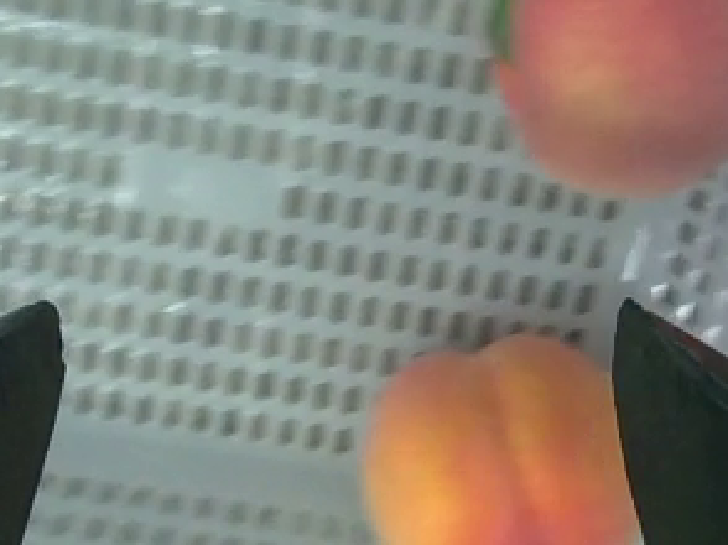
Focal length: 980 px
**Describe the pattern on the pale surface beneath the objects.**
It has rows of small rectangular holes.

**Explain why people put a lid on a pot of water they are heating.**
A lid traps heat so the water boils sooner.

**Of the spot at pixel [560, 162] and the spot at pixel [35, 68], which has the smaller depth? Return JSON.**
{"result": "spot at pixel [560, 162]"}

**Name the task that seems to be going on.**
Picking up fruit

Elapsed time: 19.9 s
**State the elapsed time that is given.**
The elapsed time is 19.9 s.

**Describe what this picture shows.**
Two reddish-orange, peach-like fruits sit on a pale surface full of small rectangular holes, with dark gripper fingers at the left and right edges.

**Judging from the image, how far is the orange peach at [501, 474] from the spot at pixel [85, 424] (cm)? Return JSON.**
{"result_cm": 14.5}

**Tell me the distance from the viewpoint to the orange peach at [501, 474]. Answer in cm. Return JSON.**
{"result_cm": 25.2}

